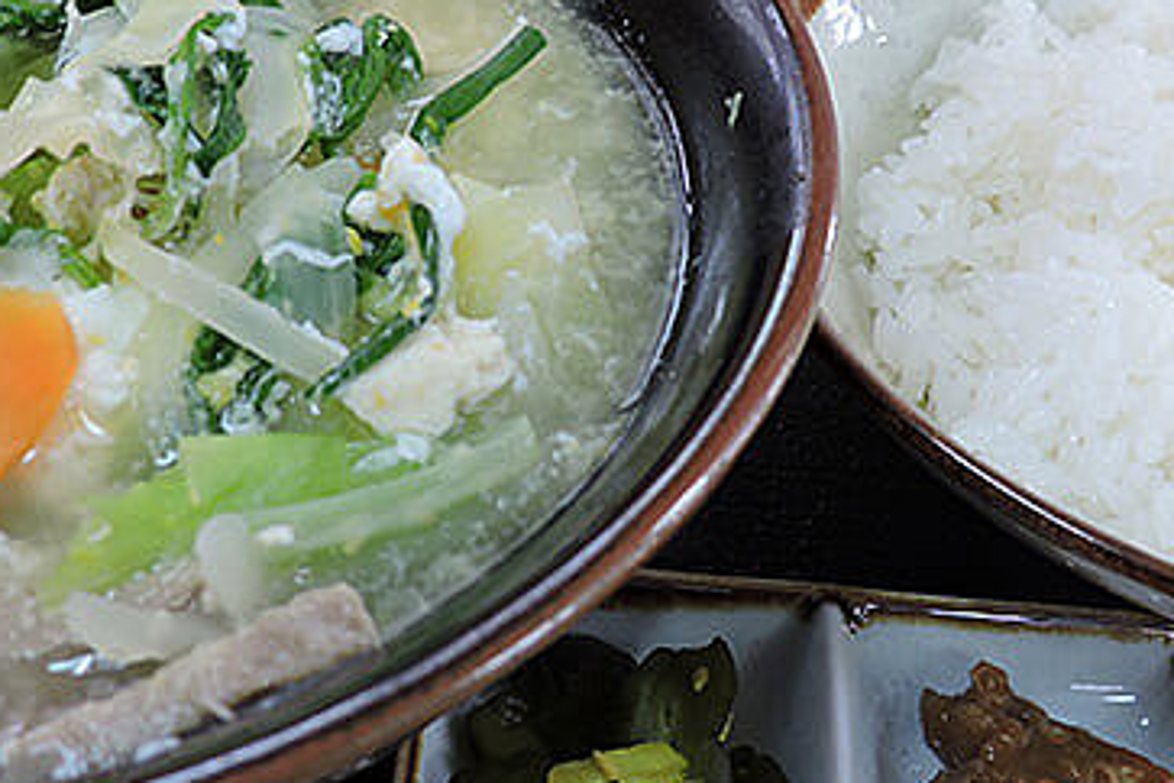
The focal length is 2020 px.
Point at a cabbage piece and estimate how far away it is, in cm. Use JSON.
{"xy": [350, 516], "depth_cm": 25.1}
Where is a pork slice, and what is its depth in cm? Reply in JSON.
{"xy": [195, 687], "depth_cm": 22.5}
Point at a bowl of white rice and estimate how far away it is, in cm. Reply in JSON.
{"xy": [1172, 241], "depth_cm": 33.5}
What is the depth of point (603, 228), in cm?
29.9
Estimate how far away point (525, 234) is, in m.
0.287
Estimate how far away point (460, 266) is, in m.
0.282
